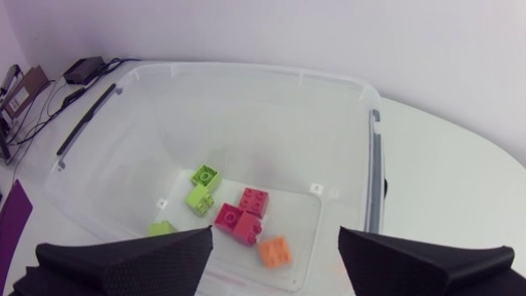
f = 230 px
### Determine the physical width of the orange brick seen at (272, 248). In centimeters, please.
Looks like 3.2 centimeters.

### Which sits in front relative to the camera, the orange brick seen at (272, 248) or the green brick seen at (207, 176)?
The orange brick.

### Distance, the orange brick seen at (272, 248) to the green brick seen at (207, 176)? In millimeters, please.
My estimate is 142 millimeters.

